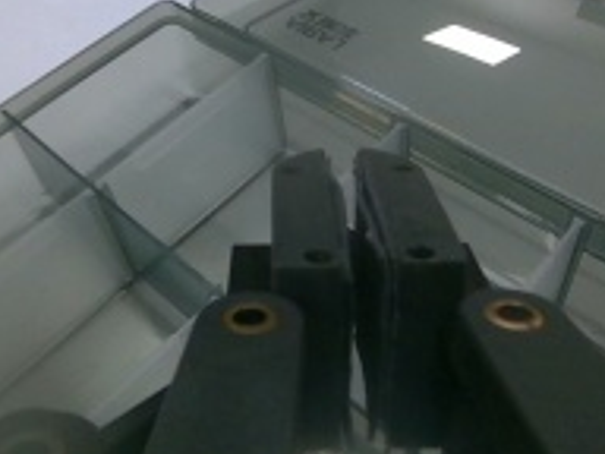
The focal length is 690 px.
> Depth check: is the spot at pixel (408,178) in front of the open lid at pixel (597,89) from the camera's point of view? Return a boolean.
True
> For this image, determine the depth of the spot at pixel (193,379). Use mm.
The depth is 63 mm.
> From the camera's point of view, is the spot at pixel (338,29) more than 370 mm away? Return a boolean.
False
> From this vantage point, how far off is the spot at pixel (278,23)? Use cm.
It's about 26.1 cm away.
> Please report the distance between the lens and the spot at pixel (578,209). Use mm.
Close to 154 mm.
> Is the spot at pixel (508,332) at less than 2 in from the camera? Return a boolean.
False
